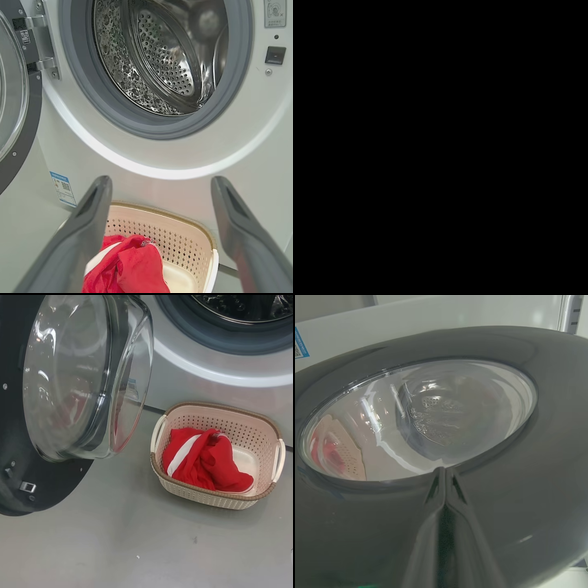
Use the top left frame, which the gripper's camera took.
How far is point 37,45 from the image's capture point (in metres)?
0.444

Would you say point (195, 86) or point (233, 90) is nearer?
point (233, 90)

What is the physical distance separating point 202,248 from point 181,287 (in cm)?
10.2

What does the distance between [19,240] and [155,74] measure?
1.898ft

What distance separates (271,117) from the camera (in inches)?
13.44

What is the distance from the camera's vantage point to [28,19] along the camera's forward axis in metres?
0.417

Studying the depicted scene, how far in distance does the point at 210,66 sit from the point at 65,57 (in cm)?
39.9

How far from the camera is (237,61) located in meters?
0.328

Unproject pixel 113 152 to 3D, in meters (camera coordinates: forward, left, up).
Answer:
(0.521, 0.068, -0.013)

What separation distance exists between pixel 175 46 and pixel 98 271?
591 mm

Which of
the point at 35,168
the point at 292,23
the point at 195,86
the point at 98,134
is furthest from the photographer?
the point at 35,168

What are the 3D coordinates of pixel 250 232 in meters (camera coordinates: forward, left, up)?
(0.073, -0.031, -0.026)

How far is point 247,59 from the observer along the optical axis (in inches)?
12.83

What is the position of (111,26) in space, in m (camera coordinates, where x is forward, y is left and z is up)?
(0.650, 0.088, 0.302)

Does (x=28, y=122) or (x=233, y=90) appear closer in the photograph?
(x=233, y=90)

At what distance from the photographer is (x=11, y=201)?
2.454ft

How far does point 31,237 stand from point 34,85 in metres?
0.394

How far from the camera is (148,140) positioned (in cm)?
46.7

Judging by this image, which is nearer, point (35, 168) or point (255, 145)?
point (255, 145)

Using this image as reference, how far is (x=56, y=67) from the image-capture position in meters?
0.480

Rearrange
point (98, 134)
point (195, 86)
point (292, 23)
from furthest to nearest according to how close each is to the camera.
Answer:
point (195, 86)
point (98, 134)
point (292, 23)

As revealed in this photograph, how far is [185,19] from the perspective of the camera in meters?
0.664

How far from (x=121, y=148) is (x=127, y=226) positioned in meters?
0.176
